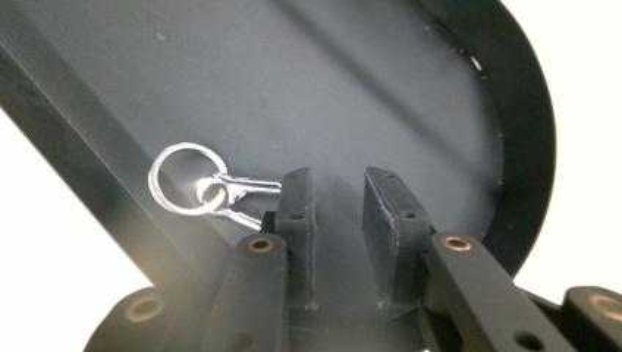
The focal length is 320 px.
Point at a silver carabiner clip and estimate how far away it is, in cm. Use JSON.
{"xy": [236, 187], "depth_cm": 13.6}
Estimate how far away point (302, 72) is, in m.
0.14
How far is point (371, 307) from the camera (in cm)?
12.1
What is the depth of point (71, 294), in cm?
13.5
